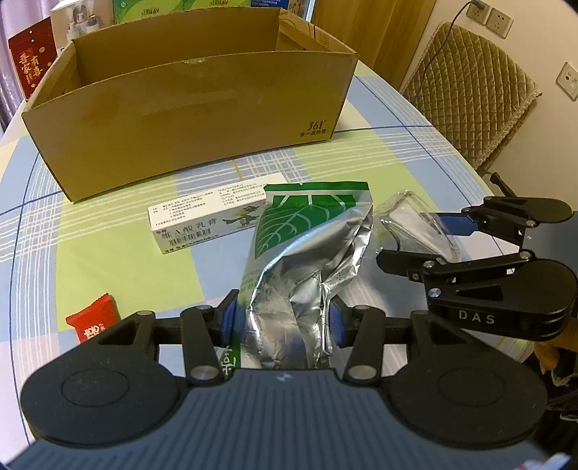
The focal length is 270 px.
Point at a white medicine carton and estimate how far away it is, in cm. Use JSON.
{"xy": [209, 213], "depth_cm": 20.7}
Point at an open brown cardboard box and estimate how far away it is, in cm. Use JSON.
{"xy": [195, 105], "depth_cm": 21.3}
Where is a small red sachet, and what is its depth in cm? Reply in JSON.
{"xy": [94, 318], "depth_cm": 16.2}
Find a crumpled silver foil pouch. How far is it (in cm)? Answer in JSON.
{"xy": [299, 260], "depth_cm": 12.7}
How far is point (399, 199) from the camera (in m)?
0.195
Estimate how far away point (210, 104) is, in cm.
22.0
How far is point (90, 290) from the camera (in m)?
0.189
